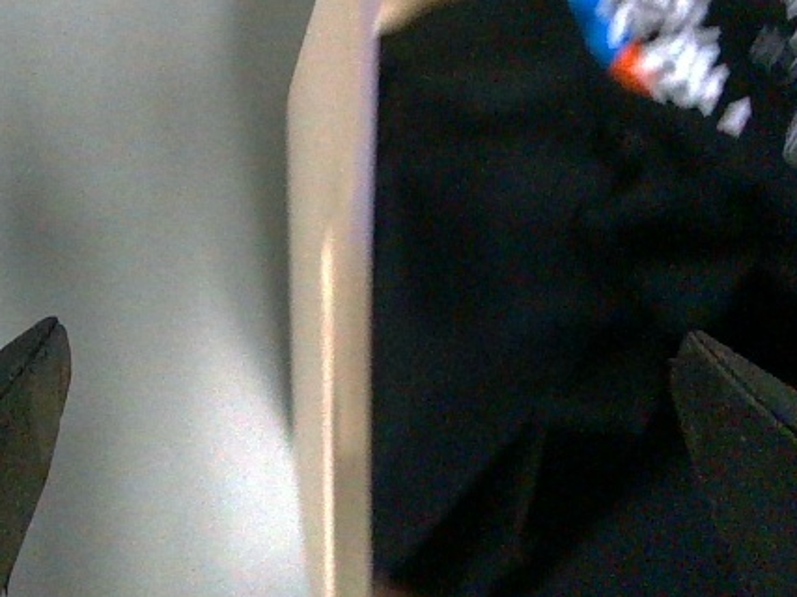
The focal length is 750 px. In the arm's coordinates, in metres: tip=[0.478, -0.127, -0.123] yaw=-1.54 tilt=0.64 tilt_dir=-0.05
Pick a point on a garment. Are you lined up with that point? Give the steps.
Garment: at (570, 221)
Spot straight below the gripper: (282, 314)
Offset right in the image ~ 0.098 m
Offset up in the image ~ 0.036 m
Image right, in the arm's axes = (cos(yaw), sin(yaw)) = (cos(-1.54), sin(-1.54)) = (0.031, -1.000)
Image up, in the arm's axes = (-sin(yaw), cos(yaw)) = (1.000, 0.031)
Move = offset right * image right + offset up * image up = 0.098 * (0.031, -1.000) + 0.036 * (1.000, 0.031) = (0.039, -0.097) m
Goal = tip + move = (0.478, -0.127) + (0.039, -0.097) = (0.517, -0.224) m
Length of the move = sqrt(0.039**2 + (-0.097)**2) = 0.105 m
Lined up (within 0.02 m)? 0.105 >= 0.02, so no
